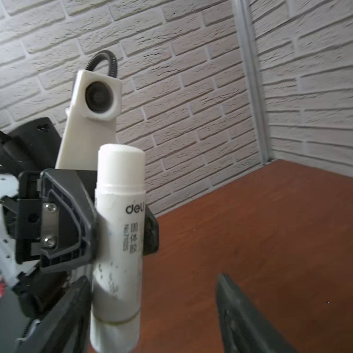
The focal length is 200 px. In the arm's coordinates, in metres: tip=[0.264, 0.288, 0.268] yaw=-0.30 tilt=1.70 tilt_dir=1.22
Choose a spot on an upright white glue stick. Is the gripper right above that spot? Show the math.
Upright white glue stick: pixel (121, 171)
Where the gripper would land: (150, 285)
Error right in the picture ≈ 0.007 m, ignoring height (the point only appears left of the landing spot because of the viewpoint)
Error up in the picture ≈ 0.009 m
Picture right, in the arm's axes = (cos(yaw), sin(yaw)) = (cos(-0.30), sin(-0.30)) = (0.955, -0.296)
Picture up, in the arm's axes = (-sin(yaw), cos(yaw)) = (0.296, 0.955)
Move = error right × picture right + error up × picture up = 0.007 × (0.955, -0.296) + 0.009 × (0.296, 0.955) = (0.009, 0.007) m
New position = tip + move = (0.264, 0.288) + (0.009, 0.007) = (0.273, 0.295) m
Length of the move = √(0.009² + 0.007²) = 0.011 m
Lined up (within 0.02 m)? 0.011 < 0.02, so yes
